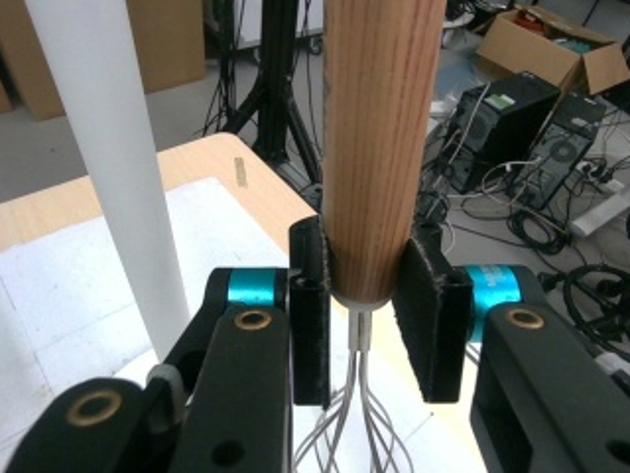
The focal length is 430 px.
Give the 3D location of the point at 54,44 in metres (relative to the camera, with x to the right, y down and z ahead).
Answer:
(-0.054, -0.040, 0.088)

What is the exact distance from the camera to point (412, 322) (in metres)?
0.092

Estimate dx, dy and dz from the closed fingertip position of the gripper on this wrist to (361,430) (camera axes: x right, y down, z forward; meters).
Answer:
(0.031, 0.162, 0.259)

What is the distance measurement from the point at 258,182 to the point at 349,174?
0.519m

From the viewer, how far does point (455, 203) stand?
5.231ft

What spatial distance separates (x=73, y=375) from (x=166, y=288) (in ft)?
0.952

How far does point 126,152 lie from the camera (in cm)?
10.9

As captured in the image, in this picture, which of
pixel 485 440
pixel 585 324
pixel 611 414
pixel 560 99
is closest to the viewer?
pixel 611 414

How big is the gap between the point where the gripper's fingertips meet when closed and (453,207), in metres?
1.552

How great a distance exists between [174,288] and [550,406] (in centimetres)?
13.2

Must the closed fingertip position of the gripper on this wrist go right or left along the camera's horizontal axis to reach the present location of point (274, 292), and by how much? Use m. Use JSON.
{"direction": "left", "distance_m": 0.017}

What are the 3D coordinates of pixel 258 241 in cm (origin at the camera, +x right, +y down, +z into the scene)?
(-6.6, 0.6, 50.6)

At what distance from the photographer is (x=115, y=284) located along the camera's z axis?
0.441m

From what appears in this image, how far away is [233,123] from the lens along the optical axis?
1327 millimetres

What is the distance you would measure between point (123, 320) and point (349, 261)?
381 mm

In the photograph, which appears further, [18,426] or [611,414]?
[18,426]

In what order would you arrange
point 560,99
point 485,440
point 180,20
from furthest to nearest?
point 180,20
point 560,99
point 485,440

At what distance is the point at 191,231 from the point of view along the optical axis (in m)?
0.501

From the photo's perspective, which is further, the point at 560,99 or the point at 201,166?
the point at 560,99

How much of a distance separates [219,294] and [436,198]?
59.97 inches

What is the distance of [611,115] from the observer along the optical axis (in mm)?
2241

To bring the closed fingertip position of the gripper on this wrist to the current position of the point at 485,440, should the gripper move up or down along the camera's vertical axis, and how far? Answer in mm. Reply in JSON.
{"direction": "down", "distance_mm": 29}

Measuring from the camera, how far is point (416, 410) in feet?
1.278

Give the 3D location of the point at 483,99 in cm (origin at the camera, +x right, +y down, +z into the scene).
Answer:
(56.0, -45.6, 141.7)

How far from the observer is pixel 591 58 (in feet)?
6.443

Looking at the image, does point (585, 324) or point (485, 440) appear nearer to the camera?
point (485, 440)

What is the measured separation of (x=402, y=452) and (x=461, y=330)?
33.3cm
